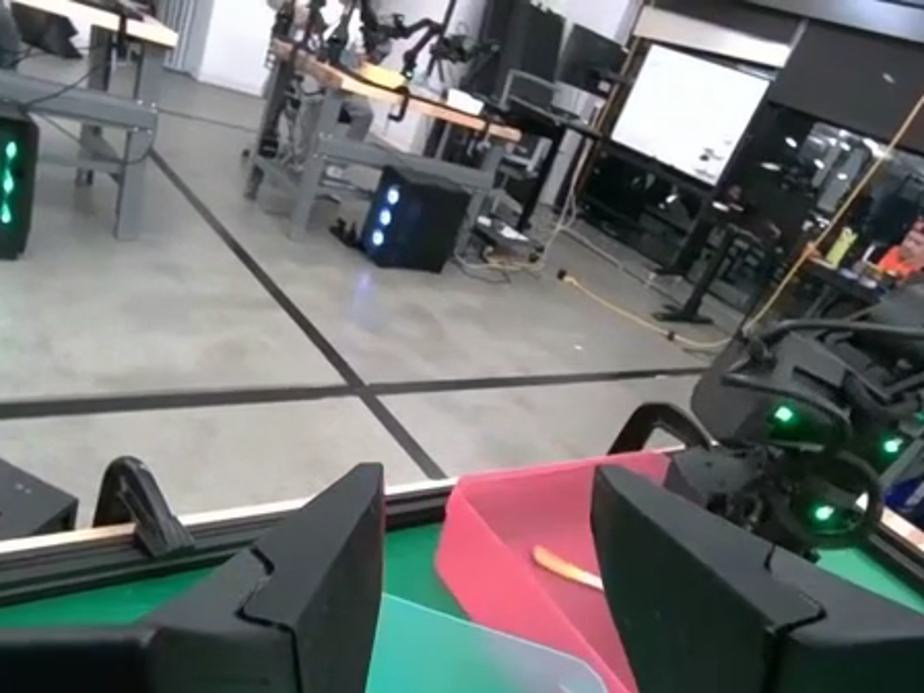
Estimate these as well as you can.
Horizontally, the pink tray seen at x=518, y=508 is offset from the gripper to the right.
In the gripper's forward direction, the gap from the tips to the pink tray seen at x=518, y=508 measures 13.2 in.
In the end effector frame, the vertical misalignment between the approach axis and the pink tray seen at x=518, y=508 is 8.0 in down.
